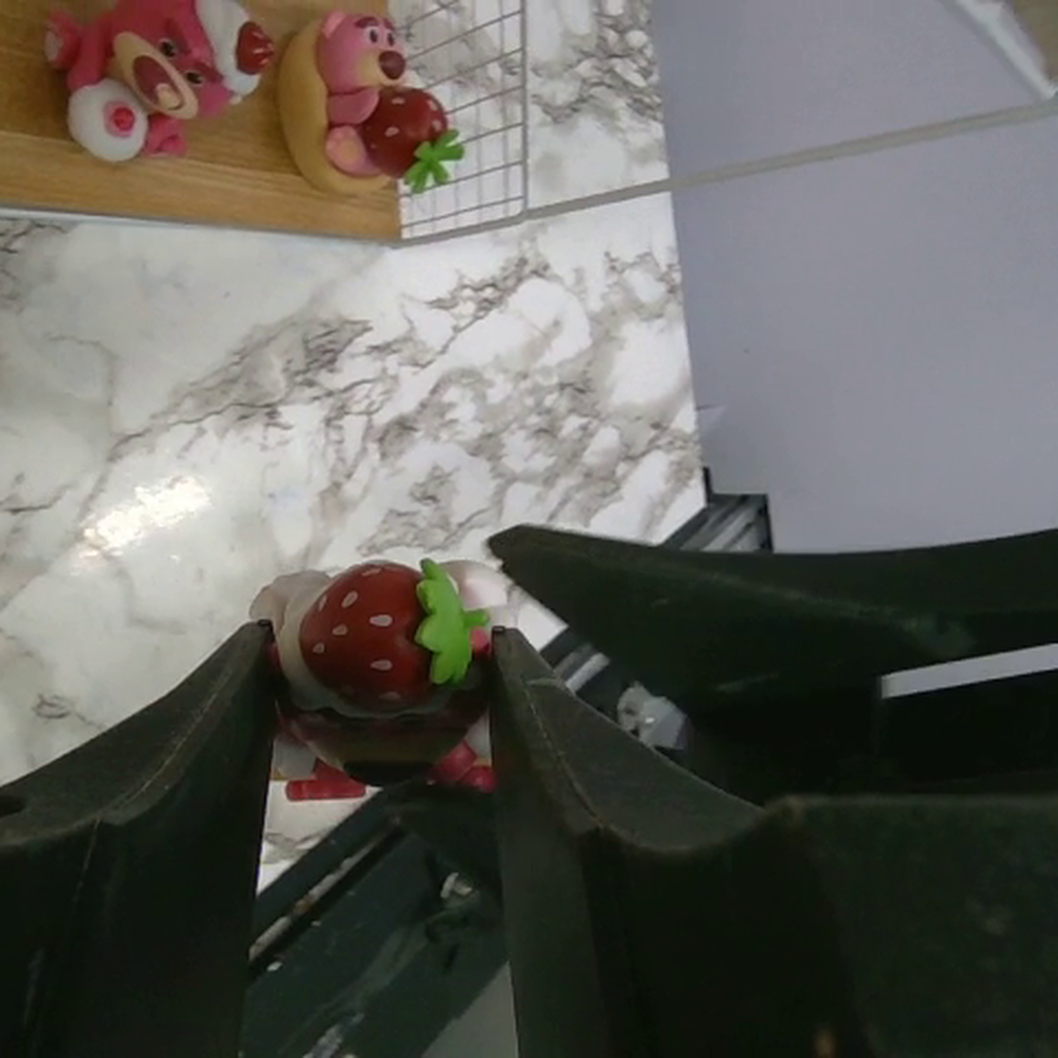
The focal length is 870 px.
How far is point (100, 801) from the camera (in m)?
0.077
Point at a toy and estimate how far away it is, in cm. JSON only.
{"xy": [153, 65], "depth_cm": 23.7}
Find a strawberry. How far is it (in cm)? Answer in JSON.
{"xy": [411, 144], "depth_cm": 30.4}
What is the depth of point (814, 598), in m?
0.173
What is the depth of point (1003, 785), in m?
0.159
